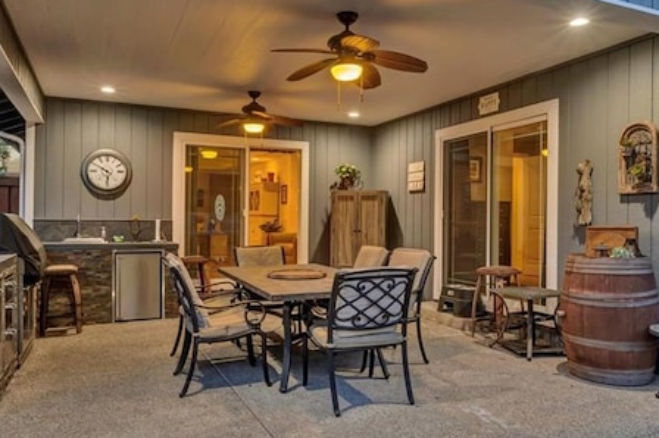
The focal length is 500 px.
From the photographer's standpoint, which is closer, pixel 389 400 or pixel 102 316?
pixel 389 400

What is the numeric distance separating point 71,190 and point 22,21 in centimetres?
279

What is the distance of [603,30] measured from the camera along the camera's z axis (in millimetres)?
3669

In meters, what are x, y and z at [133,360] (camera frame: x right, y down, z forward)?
(-1.55, 1.12, 3.96)

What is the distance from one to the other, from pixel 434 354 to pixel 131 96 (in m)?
4.35

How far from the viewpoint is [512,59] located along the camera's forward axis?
14.2 ft

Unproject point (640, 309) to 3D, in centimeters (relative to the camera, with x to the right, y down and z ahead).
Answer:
(210, 61, 346)

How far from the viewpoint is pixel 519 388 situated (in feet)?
11.1

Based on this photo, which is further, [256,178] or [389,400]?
[256,178]

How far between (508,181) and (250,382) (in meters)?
3.39

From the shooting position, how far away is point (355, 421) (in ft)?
9.24

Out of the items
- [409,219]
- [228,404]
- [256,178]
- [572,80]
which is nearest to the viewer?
[228,404]

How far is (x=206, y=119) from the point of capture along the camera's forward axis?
6.54m

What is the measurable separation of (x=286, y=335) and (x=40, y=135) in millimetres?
4261

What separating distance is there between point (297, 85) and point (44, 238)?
3.42m

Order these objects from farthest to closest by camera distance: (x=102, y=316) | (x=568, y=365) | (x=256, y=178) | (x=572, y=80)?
(x=256, y=178) → (x=102, y=316) → (x=572, y=80) → (x=568, y=365)

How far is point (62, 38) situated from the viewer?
3846 mm

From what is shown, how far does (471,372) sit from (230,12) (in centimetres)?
307

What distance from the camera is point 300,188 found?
7.19m

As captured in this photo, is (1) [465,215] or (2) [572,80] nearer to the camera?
(2) [572,80]

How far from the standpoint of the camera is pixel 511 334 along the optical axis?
4.94 m

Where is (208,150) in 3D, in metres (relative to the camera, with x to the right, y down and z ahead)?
(-1.60, -0.90, 6.57)

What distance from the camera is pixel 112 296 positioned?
17.8ft
